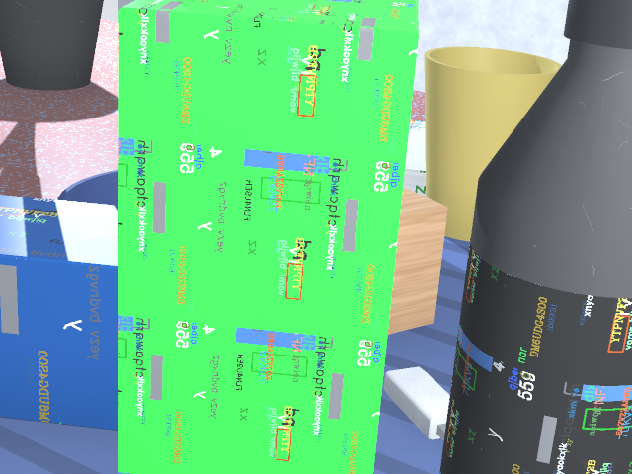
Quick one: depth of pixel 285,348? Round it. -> about 0.29 m
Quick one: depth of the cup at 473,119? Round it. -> about 0.60 m
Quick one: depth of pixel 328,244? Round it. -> about 0.28 m
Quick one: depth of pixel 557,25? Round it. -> about 3.49 m
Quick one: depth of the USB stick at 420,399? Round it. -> about 0.43 m
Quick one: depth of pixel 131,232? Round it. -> about 0.28 m
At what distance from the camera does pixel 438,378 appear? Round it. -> about 0.47 m
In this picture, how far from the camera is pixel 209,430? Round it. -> about 0.30 m
